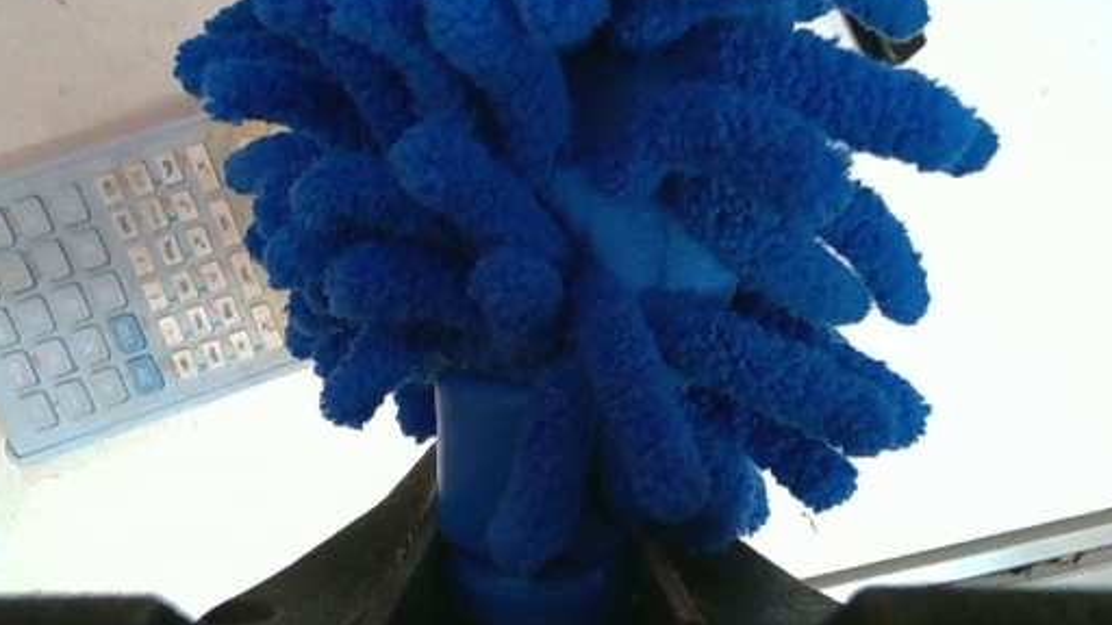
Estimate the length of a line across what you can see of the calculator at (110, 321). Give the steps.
Actual size ≈ 7.8 cm
Endpoints: (53, 158), (145, 418)
Size in pixels = √((145 - 53)² + (418 - 158)²) = 276 px
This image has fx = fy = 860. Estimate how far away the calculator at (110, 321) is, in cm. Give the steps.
Depth = focal length × actual size / size in pixels = 860 × 7.8 / 276 = 24.3 cm
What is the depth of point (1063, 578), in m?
0.345
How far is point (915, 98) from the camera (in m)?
0.081
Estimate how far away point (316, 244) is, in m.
0.096
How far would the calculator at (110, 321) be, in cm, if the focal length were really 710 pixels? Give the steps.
Depth = focal length × actual size / size in pixels = 710 × 7.8 / 276 = 20.1 cm
